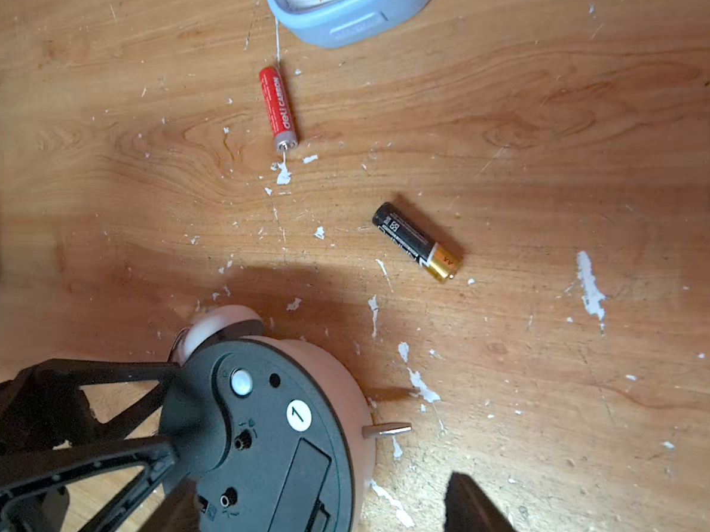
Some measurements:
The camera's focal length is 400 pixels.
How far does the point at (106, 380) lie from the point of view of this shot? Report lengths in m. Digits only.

0.204

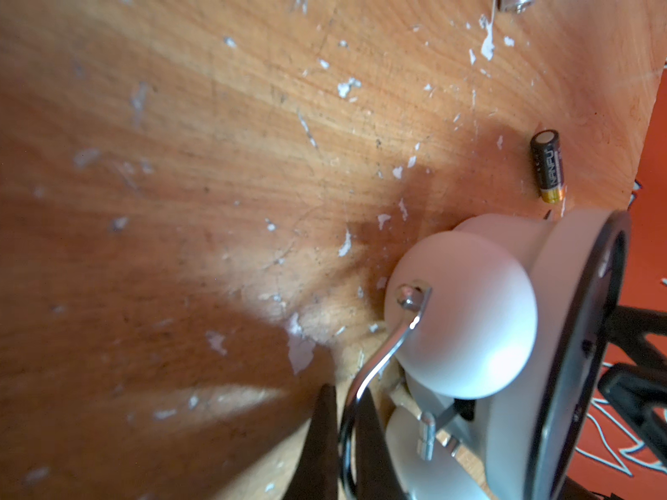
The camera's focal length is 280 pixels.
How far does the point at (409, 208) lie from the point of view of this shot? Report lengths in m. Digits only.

0.107

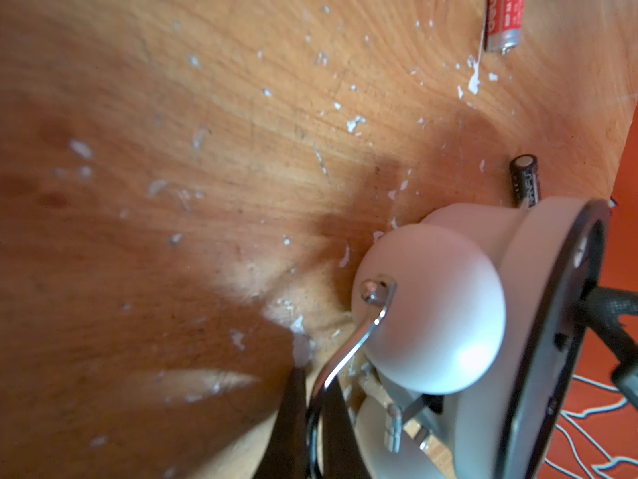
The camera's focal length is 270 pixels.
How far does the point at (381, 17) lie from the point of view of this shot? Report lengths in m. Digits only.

0.086

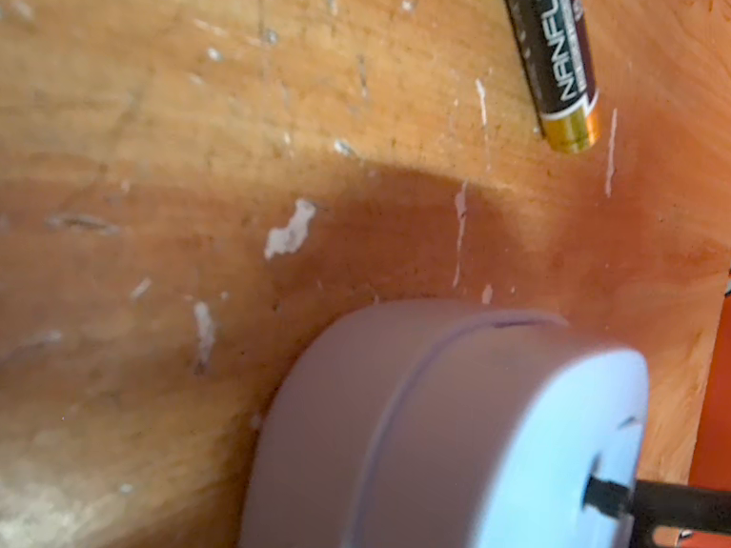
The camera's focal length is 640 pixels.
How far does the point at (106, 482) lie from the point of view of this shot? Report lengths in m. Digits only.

0.076

